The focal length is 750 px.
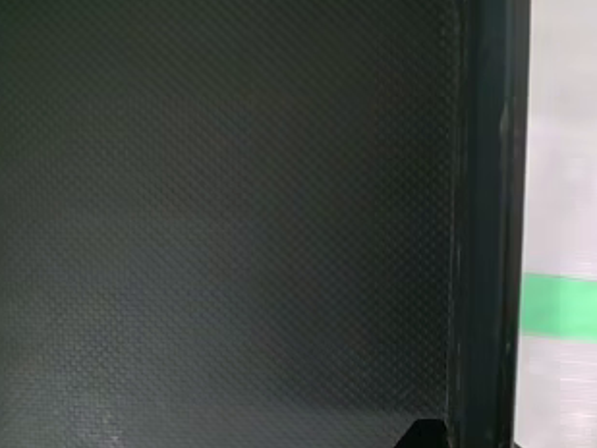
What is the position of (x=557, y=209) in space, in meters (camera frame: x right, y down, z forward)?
(0.083, -0.005, 0.235)

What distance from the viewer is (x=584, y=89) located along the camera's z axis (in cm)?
23.6

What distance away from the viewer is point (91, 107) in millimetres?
175

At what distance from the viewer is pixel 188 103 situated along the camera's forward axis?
0.557 feet

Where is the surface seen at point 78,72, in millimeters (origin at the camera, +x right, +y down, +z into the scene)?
(-47, -32, 176)

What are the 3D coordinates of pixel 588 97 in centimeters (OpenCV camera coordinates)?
(9.2, -4.0, 23.5)

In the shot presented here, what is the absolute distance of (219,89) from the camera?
0.168 metres

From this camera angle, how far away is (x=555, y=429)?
0.753 ft

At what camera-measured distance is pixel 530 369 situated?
233mm

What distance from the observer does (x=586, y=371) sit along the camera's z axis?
0.228m

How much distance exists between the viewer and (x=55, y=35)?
176 millimetres

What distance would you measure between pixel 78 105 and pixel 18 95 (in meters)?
0.014

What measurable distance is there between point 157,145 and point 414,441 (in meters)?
0.101

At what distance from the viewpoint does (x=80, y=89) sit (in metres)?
0.176
